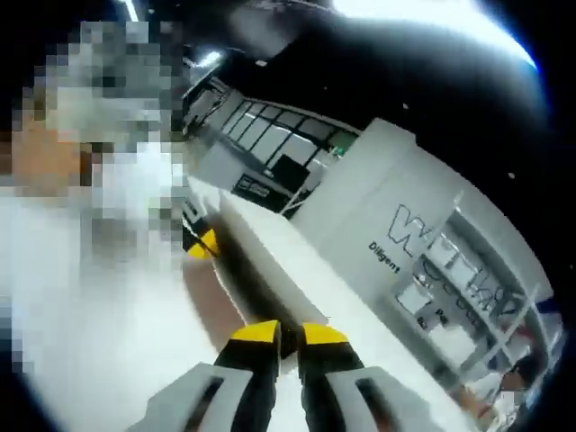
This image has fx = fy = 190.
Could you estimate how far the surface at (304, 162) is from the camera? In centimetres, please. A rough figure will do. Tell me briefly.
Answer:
The surface at (304, 162) sits about 372 centimetres away.
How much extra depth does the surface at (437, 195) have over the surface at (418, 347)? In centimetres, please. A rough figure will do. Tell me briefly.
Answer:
It's 29 centimetres farther away.
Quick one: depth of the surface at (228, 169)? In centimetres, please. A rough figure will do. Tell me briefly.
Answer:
It's about 212 centimetres away.
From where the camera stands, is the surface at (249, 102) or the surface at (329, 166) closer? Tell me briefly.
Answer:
I'd say the surface at (329, 166).
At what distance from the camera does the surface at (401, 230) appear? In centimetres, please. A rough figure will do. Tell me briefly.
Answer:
About 209 centimetres from the camera.
